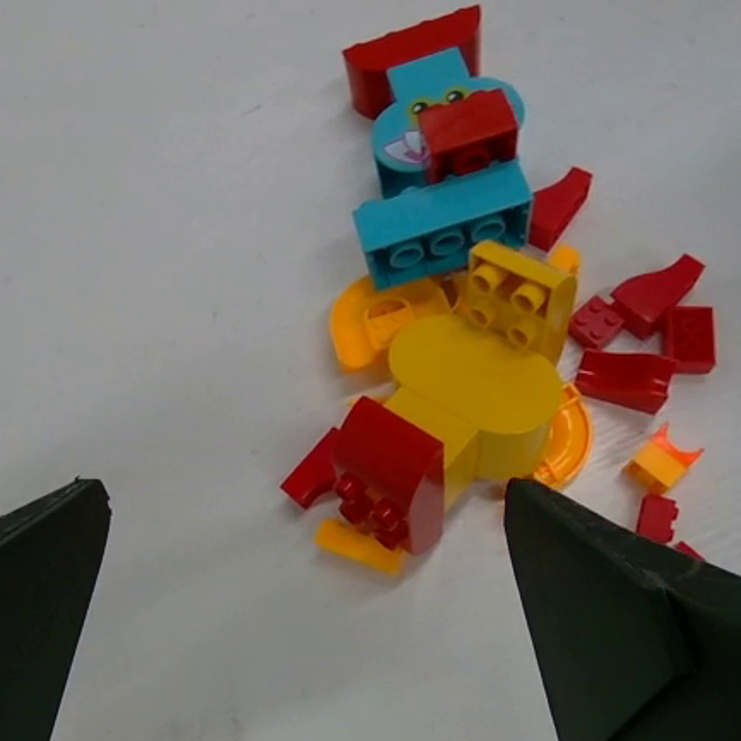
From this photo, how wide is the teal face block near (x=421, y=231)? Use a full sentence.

The true width of the teal face block near (x=421, y=231) is 3.4 centimetres.

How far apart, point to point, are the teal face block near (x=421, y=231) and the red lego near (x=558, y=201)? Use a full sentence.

A straight line from the teal face block near (x=421, y=231) to the red lego near (x=558, y=201) would be 7.0 centimetres long.

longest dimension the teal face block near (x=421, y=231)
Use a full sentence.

The object referred to as the teal face block near (x=421, y=231) is roughly 6.2 centimetres long.

